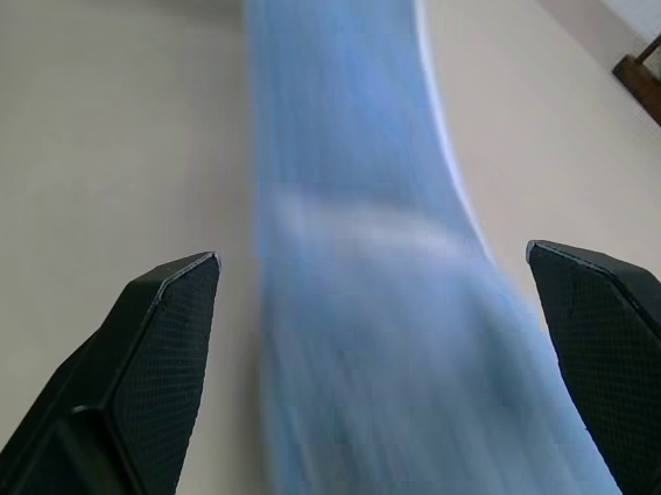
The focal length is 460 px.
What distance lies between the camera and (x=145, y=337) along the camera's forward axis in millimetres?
67

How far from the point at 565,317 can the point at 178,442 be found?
0.246ft

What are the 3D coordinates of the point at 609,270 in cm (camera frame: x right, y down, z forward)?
(4.7, 0.4, 7.7)

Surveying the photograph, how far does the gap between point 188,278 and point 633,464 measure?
79 millimetres

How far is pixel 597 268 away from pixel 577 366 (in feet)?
0.063

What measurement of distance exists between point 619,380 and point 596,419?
0.012 metres

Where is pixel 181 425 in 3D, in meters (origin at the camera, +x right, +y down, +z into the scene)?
(-0.025, 0.030, 0.078)

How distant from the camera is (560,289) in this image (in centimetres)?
9.3

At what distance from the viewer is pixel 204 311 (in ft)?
0.312

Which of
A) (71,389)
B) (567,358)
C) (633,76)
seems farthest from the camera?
(633,76)

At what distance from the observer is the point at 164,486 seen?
7.1cm

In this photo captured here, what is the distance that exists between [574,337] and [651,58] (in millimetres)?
502

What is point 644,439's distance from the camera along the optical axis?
0.067 metres

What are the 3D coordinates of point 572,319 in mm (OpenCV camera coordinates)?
(46, 14, 87)

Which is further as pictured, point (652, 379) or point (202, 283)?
point (202, 283)

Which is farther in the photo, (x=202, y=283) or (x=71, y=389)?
(x=202, y=283)

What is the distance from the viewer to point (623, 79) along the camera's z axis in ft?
1.531

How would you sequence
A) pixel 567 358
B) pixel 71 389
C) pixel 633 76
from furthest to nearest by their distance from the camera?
pixel 633 76 > pixel 567 358 > pixel 71 389

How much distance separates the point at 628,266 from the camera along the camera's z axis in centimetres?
7.9

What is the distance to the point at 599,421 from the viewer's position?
0.078 m

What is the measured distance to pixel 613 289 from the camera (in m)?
0.074
